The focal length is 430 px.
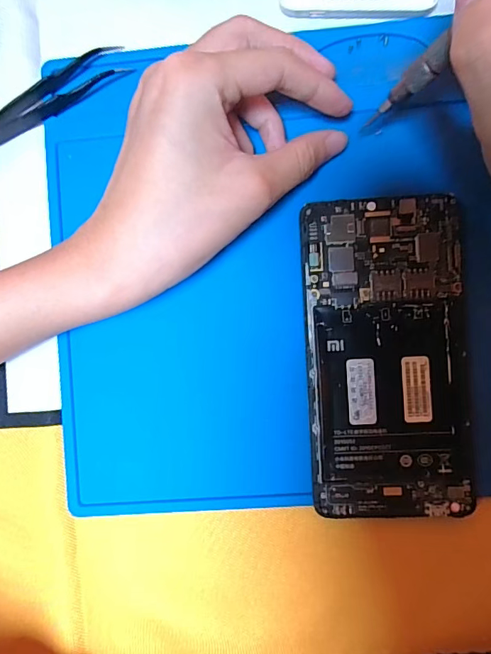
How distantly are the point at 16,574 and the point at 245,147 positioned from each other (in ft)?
0.784

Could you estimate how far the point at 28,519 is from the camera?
0.218 m

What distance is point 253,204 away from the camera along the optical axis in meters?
0.176

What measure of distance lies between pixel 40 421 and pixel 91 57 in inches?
7.15

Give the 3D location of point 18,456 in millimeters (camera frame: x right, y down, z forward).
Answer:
(-114, 65, 218)

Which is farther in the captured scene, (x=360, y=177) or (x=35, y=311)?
(x=360, y=177)

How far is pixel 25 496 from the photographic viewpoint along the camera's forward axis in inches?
8.57

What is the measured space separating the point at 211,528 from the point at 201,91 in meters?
0.193

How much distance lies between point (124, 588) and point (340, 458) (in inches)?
4.94

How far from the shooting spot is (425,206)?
199 mm

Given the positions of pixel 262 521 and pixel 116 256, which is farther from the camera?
pixel 262 521

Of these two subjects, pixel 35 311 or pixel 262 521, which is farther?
pixel 262 521

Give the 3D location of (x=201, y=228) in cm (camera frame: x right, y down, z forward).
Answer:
(-1.7, -3.9, 17.0)

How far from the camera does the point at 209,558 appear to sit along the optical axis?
0.212m

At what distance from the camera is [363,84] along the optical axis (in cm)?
20.9

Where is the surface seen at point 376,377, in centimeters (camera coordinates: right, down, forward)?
(6.1, 2.3, 20.2)

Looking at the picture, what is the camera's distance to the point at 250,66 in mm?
164

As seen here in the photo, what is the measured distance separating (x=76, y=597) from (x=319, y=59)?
282 millimetres

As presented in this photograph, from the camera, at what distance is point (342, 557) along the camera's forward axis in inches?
8.23

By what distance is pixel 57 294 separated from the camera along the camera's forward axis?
0.167 metres

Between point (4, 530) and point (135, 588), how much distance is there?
0.238ft
